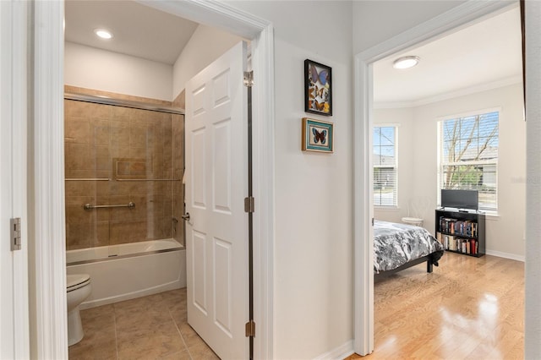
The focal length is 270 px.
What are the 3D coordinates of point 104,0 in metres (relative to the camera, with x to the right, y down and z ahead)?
(-1.52, -1.65, 2.49)

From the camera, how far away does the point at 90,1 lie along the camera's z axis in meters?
2.53

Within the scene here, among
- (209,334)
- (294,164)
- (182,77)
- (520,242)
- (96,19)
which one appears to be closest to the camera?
(294,164)

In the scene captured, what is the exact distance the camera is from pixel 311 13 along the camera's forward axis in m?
1.77

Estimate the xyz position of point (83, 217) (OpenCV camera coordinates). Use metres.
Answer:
(-2.25, 0.45, 3.27)

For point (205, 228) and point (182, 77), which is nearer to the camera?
point (205, 228)

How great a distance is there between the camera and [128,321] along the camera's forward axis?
2.49 m

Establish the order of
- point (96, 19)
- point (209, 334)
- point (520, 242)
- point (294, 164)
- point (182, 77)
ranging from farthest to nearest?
point (520, 242), point (182, 77), point (96, 19), point (209, 334), point (294, 164)

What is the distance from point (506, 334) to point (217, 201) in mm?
2616

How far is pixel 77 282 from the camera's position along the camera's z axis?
86.3 inches

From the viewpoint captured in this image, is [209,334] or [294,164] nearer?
[294,164]

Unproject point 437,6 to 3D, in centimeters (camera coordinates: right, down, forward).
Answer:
(94, -98, 153)

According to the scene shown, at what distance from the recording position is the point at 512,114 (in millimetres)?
4262

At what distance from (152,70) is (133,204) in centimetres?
188

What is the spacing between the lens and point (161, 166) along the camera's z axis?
3.75m

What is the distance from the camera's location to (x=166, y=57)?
367 centimetres

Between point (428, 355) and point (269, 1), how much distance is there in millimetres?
2640

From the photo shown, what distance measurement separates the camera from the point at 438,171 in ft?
17.2

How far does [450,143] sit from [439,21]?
433 cm

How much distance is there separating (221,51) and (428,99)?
462 cm

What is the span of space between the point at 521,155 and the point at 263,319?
473cm

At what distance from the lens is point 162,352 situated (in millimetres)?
2023
